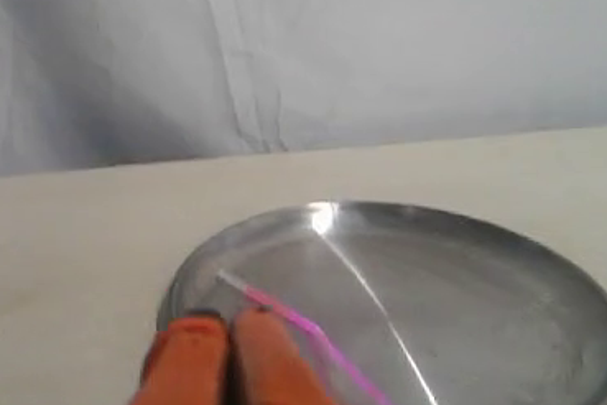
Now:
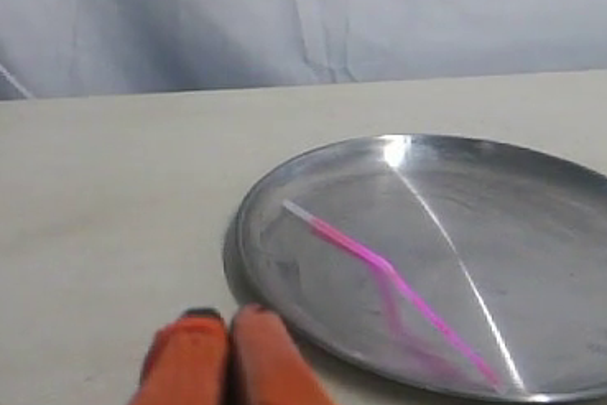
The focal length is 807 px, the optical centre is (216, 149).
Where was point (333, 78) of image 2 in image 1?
[266, 148]
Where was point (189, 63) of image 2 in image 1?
[124, 138]
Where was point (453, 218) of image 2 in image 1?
[382, 281]
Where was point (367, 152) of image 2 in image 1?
[297, 220]
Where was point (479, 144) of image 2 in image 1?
[404, 208]
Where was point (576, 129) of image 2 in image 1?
[495, 192]
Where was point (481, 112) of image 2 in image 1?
[405, 179]
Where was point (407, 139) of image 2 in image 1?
[334, 206]
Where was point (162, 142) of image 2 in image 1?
[96, 217]
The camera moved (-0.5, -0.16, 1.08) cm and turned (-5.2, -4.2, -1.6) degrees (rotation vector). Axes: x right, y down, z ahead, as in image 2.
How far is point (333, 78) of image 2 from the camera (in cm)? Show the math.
Match in image 1: (266, 148)
Lens distortion: small
Without the rotation = (266, 148) rotated by (5.2, 4.2, 1.6) degrees = (327, 76)
Disparity in x = 327 - 333 = -6 px, too small to triangulate
Depth ≈ 72.4 cm
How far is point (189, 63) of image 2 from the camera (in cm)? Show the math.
Match in image 1: (124, 138)
Lens distortion: small
Without the rotation = (124, 138) rotated by (5.2, 4.2, 1.6) degrees = (185, 63)
Disparity in x = 185 - 189 = -4 px, too small to triangulate
Depth ≈ 71.8 cm
